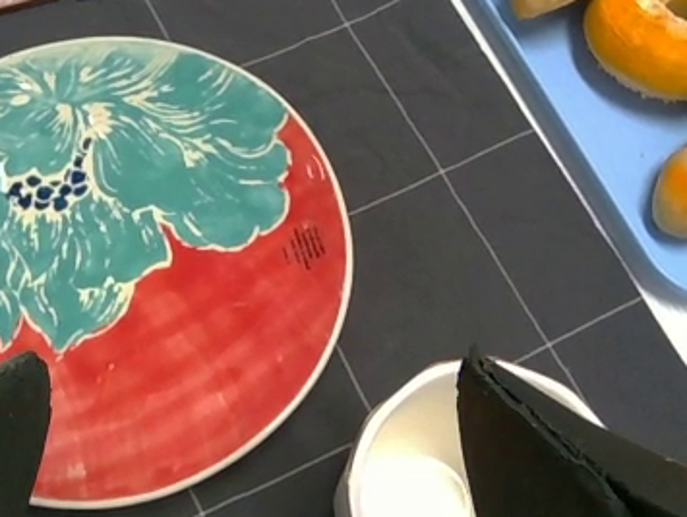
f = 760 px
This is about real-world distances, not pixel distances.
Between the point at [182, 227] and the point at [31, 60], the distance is 10.8 cm.
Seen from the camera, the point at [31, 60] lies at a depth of 35.3 cm.
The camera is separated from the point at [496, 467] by 12.8 cm.
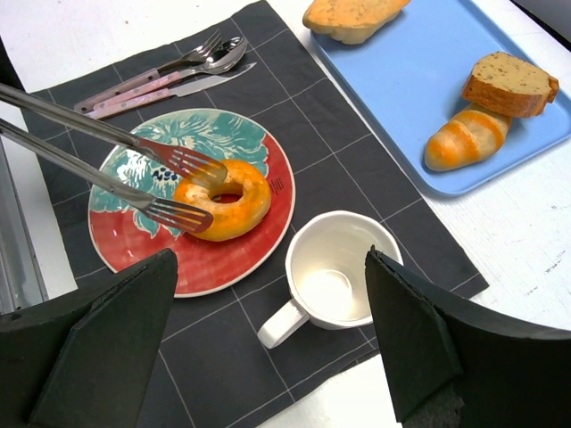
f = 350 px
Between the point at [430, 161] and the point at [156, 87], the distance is 34.7 cm.
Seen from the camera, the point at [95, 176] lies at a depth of 27.4 cm.
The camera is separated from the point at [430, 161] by 38.3 cm.
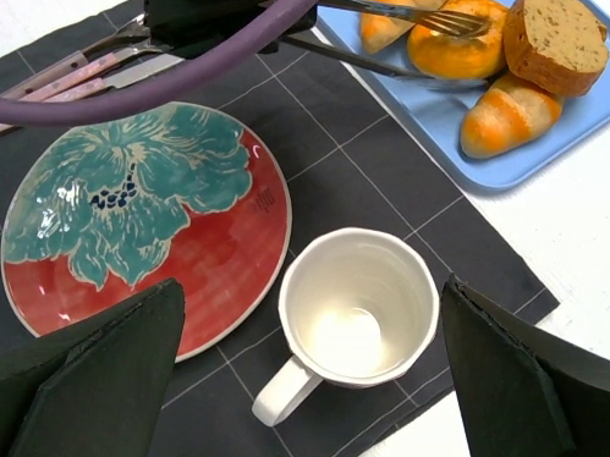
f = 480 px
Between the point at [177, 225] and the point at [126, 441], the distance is 29.0 cm.
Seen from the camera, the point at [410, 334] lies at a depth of 28.6 cm.
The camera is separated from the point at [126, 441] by 10.6 cm.
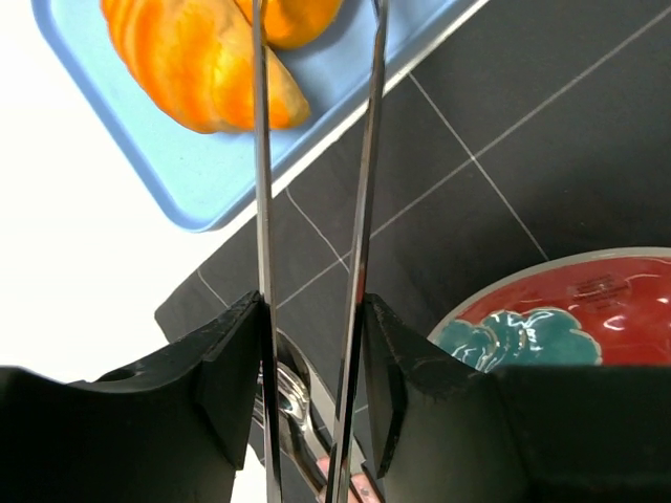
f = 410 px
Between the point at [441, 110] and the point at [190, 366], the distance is 18.1 cm.
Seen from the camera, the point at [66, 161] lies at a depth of 34.6 cm.
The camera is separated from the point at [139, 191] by 31.5 cm.
